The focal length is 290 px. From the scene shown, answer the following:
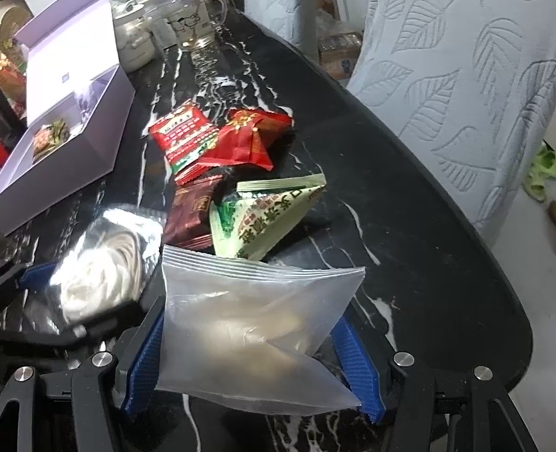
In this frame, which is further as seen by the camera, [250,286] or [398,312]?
[398,312]

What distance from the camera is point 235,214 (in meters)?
0.17

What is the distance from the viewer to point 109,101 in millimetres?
296

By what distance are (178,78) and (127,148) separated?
162 millimetres

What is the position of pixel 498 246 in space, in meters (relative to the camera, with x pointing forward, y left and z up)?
(0.371, -0.359, -0.034)

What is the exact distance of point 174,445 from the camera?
11.3 cm

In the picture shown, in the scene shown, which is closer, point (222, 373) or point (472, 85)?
point (222, 373)

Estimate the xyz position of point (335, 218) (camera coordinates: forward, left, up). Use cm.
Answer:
(17.4, -3.5, 0.4)

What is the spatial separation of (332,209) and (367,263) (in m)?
0.04

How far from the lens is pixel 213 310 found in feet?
0.33

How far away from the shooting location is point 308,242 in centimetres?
16.9

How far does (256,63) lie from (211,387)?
1.199ft

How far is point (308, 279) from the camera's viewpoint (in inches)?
3.94

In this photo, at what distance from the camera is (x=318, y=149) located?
8.39 inches

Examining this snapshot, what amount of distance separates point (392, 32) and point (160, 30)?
0.46m

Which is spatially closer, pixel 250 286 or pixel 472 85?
pixel 250 286

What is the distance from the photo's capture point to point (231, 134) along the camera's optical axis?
0.654 feet
